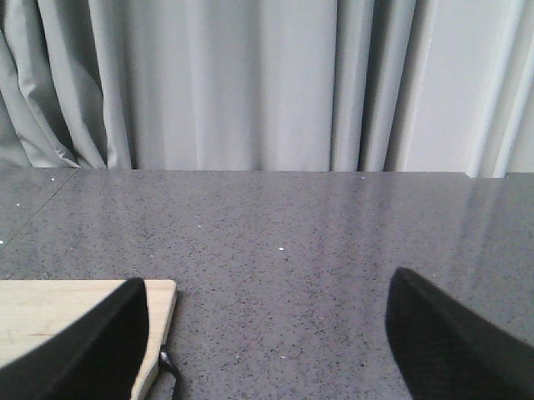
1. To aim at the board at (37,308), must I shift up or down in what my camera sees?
down
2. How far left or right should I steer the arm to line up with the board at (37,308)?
20.6 centimetres to the left
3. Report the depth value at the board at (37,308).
37.0 centimetres
